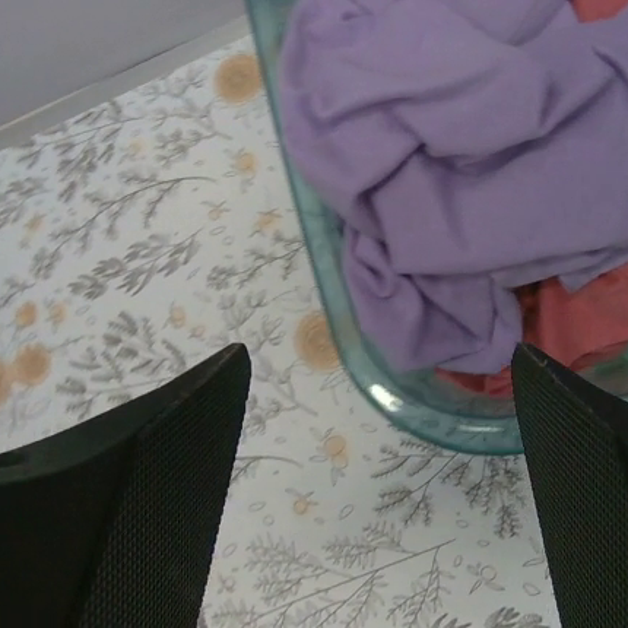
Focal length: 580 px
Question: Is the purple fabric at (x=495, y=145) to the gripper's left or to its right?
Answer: right

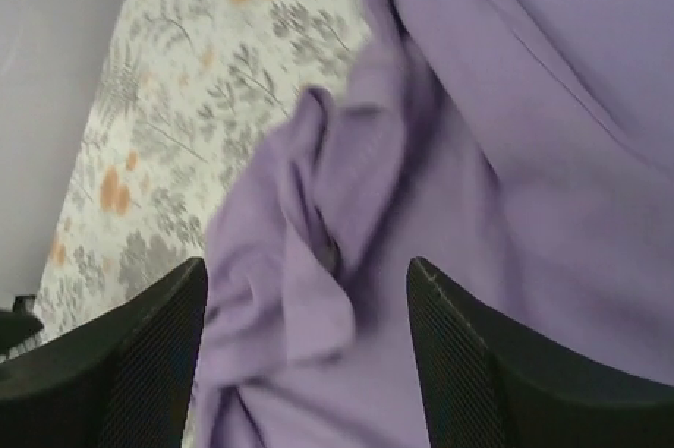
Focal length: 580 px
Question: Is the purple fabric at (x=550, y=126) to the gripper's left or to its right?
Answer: right

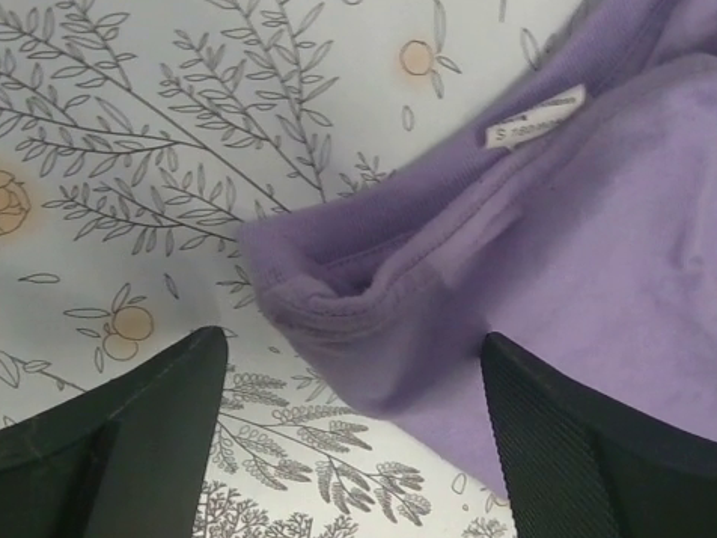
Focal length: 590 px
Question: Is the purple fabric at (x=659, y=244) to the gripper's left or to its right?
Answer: right

